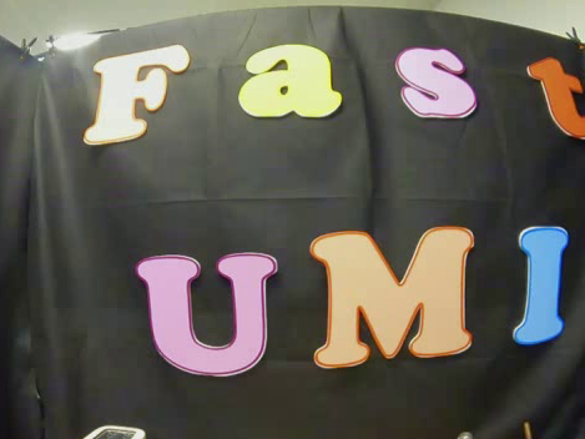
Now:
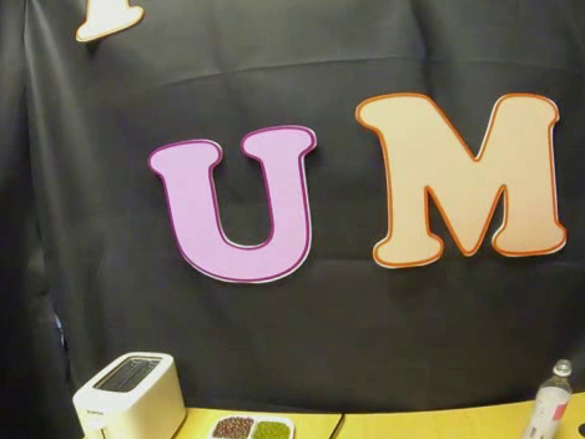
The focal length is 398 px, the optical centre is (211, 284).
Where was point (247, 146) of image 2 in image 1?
[221, 267]
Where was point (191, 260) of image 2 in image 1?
[164, 354]
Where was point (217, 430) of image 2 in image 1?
out of view
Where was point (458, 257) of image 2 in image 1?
[381, 359]
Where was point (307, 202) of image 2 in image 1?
[265, 315]
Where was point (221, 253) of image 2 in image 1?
[191, 351]
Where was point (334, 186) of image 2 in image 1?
[288, 303]
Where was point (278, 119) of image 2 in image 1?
[249, 245]
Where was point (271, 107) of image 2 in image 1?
[244, 234]
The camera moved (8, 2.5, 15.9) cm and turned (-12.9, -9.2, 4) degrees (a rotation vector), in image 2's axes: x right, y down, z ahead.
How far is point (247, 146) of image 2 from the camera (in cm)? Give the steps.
In image 1: (221, 267)
Lens distortion: too large to triangulate
Depth ≈ 63.6 cm
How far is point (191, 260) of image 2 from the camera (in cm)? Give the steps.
In image 1: (164, 354)
Lens distortion: too large to triangulate
Depth ≈ 74.8 cm
